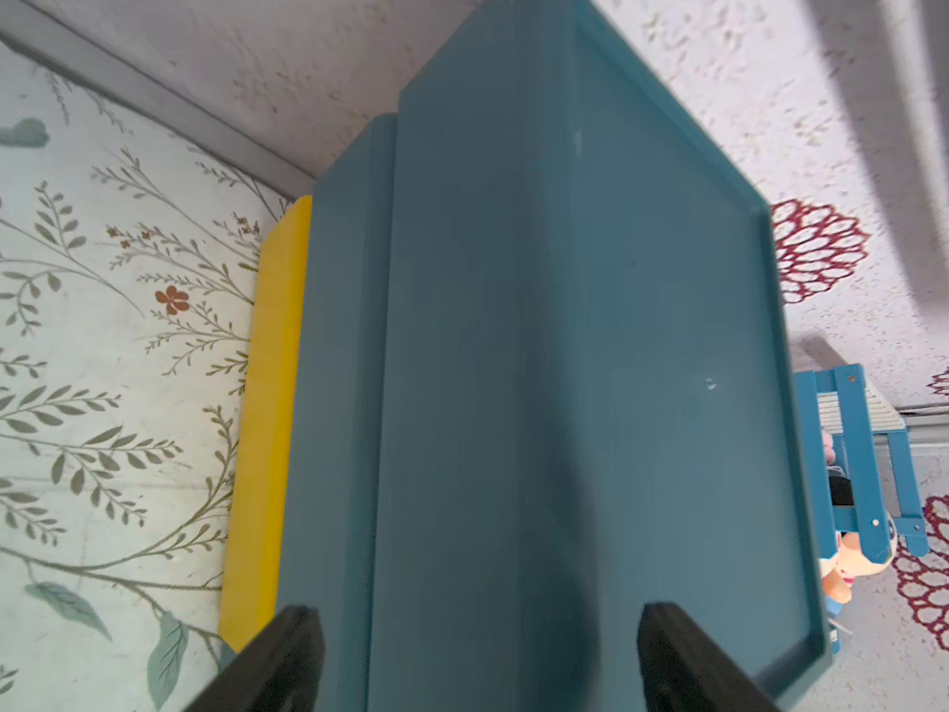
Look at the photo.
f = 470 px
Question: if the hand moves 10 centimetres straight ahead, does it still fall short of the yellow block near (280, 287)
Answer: yes

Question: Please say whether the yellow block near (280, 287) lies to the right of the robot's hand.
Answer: no

